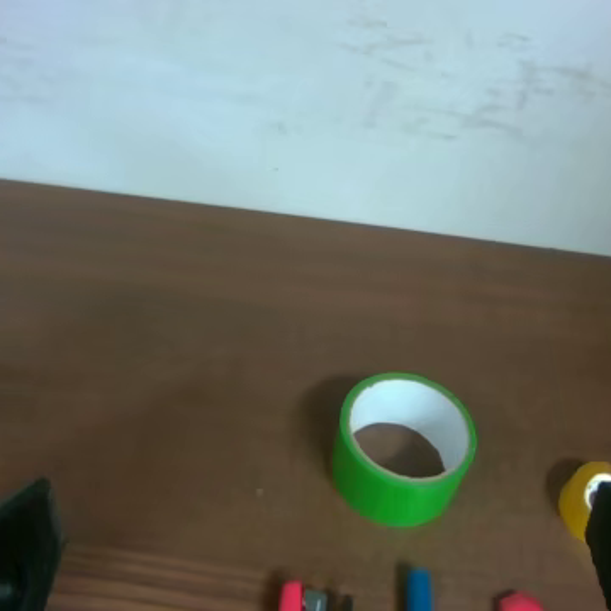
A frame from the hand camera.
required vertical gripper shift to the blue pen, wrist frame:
Down by 0.206 metres
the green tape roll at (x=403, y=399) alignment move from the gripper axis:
Right by 0.052 metres, down by 0.156 metres
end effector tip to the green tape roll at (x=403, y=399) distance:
0.308 metres
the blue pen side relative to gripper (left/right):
Right
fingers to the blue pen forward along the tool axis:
0.153 metres
